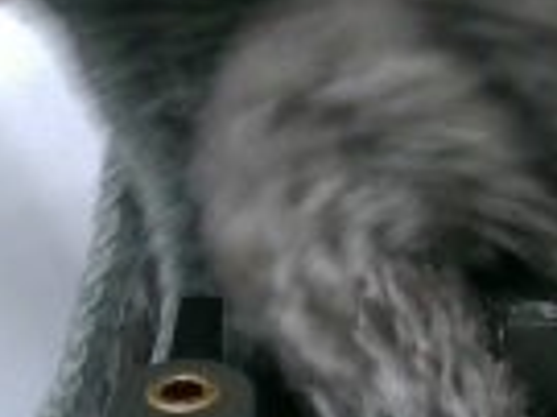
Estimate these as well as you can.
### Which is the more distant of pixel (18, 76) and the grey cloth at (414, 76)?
Probably pixel (18, 76).

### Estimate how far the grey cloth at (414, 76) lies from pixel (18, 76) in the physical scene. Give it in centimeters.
Approximately 22.7 cm.

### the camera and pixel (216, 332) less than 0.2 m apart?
Yes

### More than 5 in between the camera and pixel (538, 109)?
No

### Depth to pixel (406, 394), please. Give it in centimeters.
7.4 cm.

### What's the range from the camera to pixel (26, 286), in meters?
The camera is 0.241 m from pixel (26, 286).

